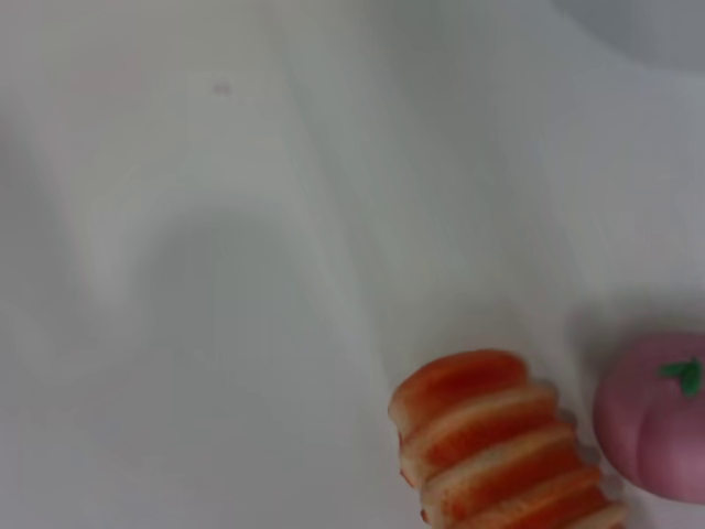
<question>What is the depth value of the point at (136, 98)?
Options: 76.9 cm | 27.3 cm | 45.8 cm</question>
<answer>27.3 cm</answer>
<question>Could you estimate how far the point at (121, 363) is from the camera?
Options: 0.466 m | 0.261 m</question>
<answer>0.261 m</answer>
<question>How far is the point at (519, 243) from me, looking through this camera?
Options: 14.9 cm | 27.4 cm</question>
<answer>27.4 cm</answer>
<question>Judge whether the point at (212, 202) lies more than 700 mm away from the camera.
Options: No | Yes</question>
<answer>No</answer>
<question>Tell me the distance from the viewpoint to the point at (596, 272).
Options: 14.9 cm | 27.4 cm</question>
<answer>27.4 cm</answer>
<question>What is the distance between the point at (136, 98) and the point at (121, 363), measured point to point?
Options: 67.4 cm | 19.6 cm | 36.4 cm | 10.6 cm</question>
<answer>10.6 cm</answer>
